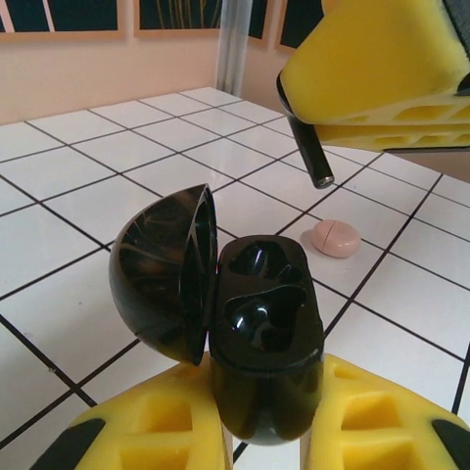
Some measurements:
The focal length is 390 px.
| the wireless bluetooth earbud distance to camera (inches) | 3.8 |
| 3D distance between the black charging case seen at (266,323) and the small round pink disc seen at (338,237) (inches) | 12.6 |
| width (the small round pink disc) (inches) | 1.9 |
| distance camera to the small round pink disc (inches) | 15.0 |
